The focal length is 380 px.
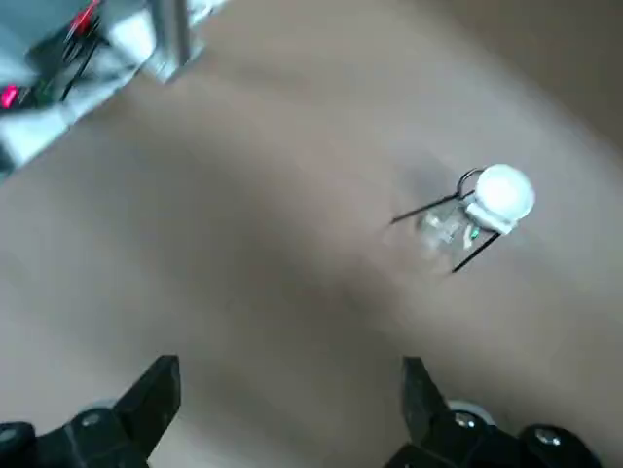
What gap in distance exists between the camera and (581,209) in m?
0.644

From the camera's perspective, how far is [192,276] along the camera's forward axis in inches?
18.17

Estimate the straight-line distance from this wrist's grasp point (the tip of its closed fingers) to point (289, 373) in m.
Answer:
0.324

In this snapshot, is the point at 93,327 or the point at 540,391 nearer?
the point at 93,327

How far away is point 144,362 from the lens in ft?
1.393

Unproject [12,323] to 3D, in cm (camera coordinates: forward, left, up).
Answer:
(40.4, 32.5, -9.0)

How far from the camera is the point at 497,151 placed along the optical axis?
631mm

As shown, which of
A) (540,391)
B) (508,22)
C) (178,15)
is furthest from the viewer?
(508,22)

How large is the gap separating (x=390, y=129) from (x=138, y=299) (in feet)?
1.420

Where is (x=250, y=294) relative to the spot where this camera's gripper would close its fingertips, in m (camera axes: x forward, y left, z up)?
(0.316, 0.070, -0.019)

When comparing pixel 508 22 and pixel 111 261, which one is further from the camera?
pixel 508 22

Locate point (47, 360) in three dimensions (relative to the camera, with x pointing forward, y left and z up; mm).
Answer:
(403, 286, -130)

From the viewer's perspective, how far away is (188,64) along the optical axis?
21.03 inches

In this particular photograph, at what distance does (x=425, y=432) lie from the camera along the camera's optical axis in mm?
103

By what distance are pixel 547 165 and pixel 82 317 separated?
29.05 inches

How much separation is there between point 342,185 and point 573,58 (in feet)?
1.922

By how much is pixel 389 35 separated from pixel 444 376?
55.2cm

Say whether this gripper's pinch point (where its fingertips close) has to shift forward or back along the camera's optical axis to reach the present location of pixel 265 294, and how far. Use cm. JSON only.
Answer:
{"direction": "forward", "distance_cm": 32.1}

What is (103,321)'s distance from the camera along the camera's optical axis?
0.425 m

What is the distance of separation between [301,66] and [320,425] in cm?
50.7

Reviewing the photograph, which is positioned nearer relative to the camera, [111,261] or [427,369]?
[111,261]

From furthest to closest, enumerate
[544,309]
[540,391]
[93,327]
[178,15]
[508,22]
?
[508,22] > [544,309] > [540,391] > [178,15] > [93,327]

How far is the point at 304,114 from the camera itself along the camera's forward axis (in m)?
0.559

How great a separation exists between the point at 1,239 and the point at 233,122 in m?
0.309

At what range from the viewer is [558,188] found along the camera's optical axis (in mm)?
643

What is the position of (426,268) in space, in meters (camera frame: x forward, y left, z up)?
(0.542, -0.163, -0.042)

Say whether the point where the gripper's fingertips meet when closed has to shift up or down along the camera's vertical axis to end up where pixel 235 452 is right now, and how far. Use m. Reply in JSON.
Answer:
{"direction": "down", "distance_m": 0.190}
